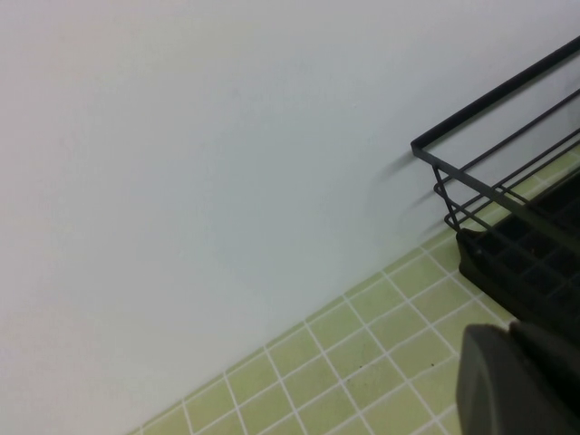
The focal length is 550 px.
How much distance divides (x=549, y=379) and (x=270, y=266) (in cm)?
37.7

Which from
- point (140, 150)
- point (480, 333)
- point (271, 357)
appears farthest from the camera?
point (271, 357)

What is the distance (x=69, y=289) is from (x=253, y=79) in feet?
0.655

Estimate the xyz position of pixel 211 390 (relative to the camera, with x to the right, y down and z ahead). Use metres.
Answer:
(-0.067, 0.149, 0.495)

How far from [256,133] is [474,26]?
18.2cm

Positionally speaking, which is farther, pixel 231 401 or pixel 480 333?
pixel 231 401

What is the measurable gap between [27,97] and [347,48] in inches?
8.10

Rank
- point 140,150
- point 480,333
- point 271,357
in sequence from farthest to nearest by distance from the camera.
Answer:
point 271,357, point 140,150, point 480,333

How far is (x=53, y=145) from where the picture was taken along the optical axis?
1.104 feet

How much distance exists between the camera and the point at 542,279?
0.440 m

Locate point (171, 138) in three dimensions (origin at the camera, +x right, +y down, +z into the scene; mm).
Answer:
(-76, -58, 363)

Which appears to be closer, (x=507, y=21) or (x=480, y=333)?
(x=480, y=333)

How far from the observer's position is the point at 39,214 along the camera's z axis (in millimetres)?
357

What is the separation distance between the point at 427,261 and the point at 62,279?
1.018 feet

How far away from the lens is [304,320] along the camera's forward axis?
0.512m

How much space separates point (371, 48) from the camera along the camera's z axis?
38.6 cm

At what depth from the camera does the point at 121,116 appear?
0.343 metres

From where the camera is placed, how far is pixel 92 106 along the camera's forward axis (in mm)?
333

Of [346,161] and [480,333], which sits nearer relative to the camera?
[480,333]

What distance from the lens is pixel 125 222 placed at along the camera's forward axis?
1.264 feet

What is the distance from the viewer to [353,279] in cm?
51.2

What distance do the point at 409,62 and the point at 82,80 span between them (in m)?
0.227

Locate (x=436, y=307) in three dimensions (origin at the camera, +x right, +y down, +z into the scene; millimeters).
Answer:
(127, 70, 465)
